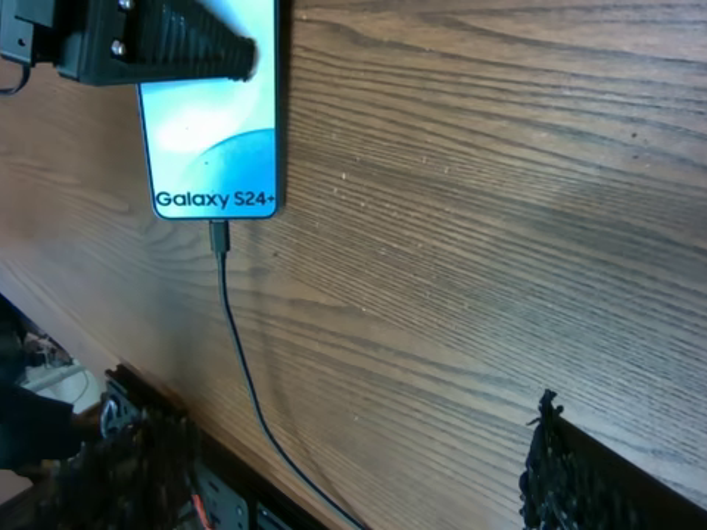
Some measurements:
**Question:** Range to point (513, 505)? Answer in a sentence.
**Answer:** Its depth is about 262 mm.

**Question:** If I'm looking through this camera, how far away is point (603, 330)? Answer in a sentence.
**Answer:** I'd estimate 207 mm.

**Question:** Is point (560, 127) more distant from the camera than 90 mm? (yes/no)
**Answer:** yes

